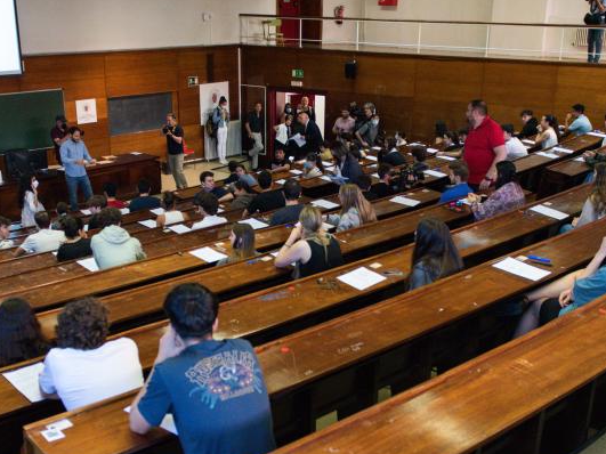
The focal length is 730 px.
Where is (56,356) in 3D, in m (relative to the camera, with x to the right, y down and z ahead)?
(-1.06, 0.56, 3.09)

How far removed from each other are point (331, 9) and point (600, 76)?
24.3 ft

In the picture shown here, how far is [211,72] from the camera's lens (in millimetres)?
15055

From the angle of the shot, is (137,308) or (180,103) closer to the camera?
(137,308)

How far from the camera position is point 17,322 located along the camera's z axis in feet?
12.0

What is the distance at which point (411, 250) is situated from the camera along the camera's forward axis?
516cm

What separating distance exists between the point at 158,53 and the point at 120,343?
457 inches

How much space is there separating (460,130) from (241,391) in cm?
1064

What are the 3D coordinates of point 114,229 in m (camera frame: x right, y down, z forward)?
(-1.50, 0.03, 5.79)

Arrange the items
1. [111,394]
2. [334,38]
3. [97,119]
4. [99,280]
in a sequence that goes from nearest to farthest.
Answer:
[111,394], [99,280], [97,119], [334,38]

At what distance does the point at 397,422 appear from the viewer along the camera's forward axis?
2.66 m

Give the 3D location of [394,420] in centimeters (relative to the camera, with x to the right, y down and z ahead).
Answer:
(34, 71, 267)

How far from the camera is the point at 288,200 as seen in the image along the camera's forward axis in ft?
25.5

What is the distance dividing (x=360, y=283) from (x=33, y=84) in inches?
381

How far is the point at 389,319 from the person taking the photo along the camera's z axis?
12.4 feet

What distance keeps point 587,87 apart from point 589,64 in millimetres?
339

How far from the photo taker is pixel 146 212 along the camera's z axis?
8300 millimetres

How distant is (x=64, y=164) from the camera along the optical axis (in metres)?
11.2

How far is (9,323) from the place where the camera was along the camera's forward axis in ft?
11.9

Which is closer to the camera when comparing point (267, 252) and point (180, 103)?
point (267, 252)

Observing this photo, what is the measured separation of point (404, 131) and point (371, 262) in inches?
351

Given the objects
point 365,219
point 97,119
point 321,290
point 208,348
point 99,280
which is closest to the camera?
point 208,348

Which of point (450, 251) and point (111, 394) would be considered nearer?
point (111, 394)
